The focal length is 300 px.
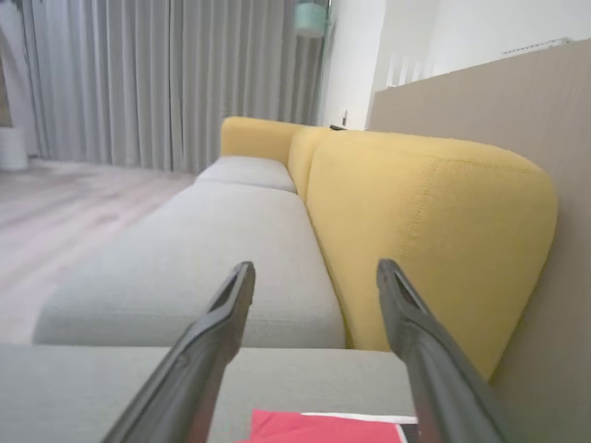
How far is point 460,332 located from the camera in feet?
1.76

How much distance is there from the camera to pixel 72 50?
313.1cm

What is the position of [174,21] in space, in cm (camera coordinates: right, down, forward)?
(-118.2, -195.6, 314.2)

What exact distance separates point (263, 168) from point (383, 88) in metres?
0.89

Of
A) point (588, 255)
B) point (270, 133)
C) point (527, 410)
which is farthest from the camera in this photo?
point (270, 133)

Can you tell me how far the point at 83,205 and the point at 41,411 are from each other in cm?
212.3

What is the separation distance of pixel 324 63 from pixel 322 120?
71.6cm

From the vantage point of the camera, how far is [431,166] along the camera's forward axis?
0.49 metres

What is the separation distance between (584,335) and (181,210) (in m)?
1.02

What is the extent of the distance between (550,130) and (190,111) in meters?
3.40

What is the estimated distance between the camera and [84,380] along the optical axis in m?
0.33

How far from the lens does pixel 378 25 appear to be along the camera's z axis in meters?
1.63

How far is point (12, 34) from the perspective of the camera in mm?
2921

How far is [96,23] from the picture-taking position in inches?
121.69

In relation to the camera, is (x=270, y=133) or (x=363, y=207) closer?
(x=363, y=207)

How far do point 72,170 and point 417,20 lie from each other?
311.5cm

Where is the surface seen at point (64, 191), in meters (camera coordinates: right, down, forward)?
(-1.692, -0.217, 2.297)

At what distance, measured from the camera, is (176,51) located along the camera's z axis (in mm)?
3222

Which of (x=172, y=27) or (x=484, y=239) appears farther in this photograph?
(x=172, y=27)

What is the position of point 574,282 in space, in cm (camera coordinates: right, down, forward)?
(48.3, 10.5, 48.2)

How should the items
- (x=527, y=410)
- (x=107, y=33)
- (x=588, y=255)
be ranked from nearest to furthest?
(x=588, y=255)
(x=527, y=410)
(x=107, y=33)

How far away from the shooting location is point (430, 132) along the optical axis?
104.2 centimetres

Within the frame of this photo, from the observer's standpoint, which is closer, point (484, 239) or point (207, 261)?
point (484, 239)
